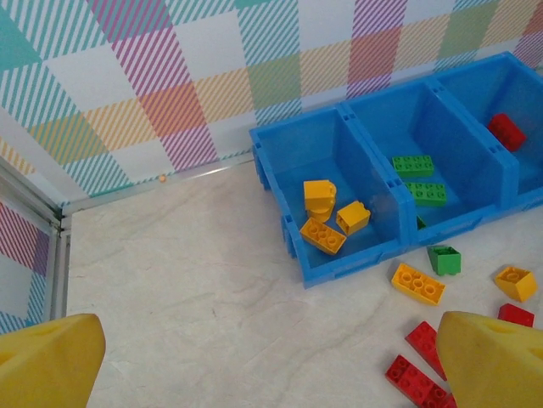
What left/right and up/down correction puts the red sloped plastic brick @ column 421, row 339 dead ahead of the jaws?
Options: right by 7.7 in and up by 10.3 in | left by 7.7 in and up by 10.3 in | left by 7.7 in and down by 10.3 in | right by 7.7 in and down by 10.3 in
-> right by 7.7 in and down by 10.3 in
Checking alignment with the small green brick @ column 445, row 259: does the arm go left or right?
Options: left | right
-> right
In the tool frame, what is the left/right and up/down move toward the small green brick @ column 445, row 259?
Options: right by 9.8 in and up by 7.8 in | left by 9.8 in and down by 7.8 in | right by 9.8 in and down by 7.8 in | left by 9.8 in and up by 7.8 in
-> right by 9.8 in and down by 7.8 in
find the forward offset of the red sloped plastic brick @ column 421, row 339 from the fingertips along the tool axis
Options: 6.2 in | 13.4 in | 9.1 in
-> 9.1 in
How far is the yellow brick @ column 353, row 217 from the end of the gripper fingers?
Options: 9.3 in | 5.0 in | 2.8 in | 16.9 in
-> 16.9 in
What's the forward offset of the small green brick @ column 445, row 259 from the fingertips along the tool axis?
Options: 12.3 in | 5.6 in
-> 12.3 in
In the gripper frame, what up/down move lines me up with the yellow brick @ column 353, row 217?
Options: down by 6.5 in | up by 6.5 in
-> down by 6.5 in
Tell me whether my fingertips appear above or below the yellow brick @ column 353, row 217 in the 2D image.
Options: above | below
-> below
